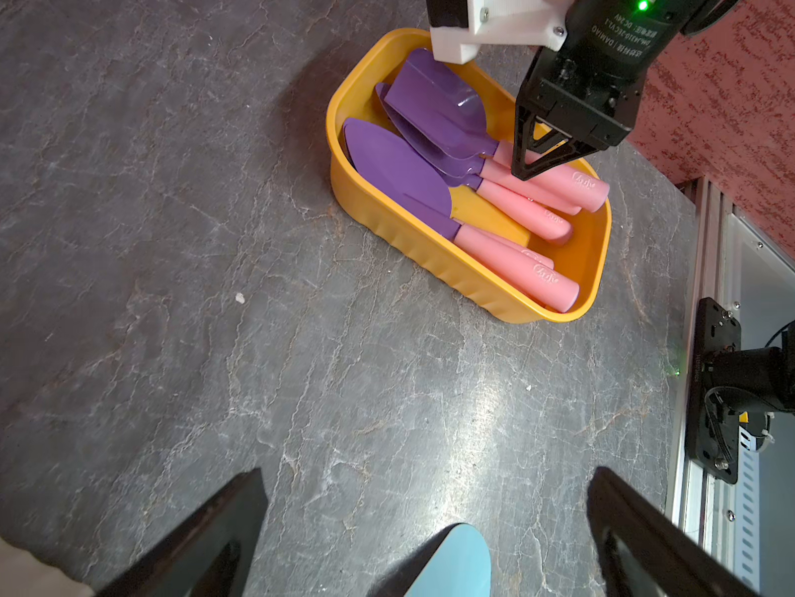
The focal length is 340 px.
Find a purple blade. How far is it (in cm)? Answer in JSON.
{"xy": [432, 96], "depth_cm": 28.9}
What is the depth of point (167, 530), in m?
0.19
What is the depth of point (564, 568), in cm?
27.4
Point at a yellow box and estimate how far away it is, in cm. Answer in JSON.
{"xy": [372, 208], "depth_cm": 23.8}
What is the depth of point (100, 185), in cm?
21.9
